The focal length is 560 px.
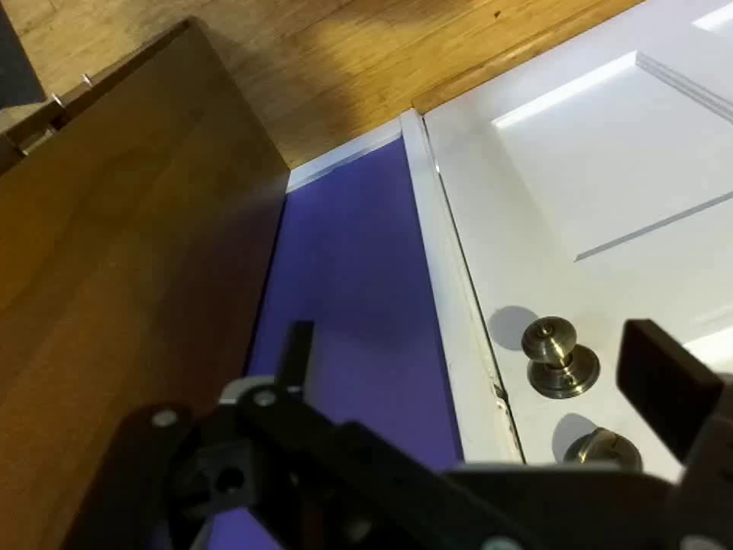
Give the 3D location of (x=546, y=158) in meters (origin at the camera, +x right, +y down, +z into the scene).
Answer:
(0.283, -0.184, 0.886)

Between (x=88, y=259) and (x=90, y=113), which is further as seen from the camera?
(x=90, y=113)

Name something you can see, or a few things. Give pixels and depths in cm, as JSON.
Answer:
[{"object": "door knob", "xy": [550, 342], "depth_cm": 53.2}, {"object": "lock", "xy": [608, 450], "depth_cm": 47.2}]

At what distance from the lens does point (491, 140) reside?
1020 mm

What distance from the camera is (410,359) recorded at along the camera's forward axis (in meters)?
0.674

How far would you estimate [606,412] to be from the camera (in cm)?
51.2

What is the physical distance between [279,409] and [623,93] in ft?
3.203

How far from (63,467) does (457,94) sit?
1.069 metres

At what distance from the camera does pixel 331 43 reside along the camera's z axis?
1.190 metres

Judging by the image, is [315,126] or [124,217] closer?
[124,217]

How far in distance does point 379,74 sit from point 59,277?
0.869 metres

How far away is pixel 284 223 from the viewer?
3.847ft

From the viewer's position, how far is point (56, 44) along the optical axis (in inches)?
46.74

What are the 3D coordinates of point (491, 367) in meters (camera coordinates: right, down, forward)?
(0.135, 0.101, 0.608)

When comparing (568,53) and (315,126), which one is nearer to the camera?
(568,53)

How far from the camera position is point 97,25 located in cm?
116.7

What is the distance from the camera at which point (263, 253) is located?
1.034 meters

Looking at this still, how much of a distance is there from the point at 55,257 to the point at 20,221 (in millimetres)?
46
